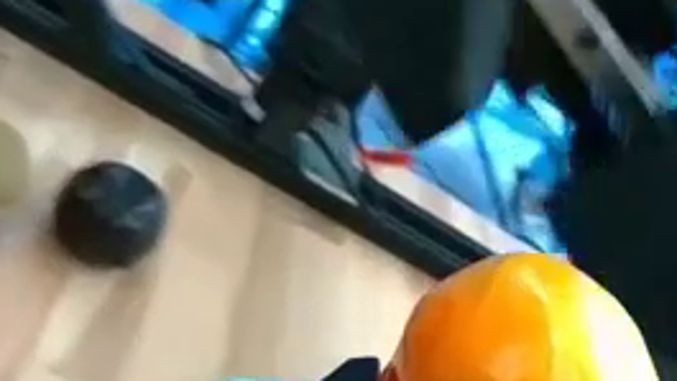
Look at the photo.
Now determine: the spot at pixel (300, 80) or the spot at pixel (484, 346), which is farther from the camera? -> The spot at pixel (300, 80).
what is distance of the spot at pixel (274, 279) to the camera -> 56.2 centimeters.
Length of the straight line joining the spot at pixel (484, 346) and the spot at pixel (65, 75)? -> 57.4 centimeters.
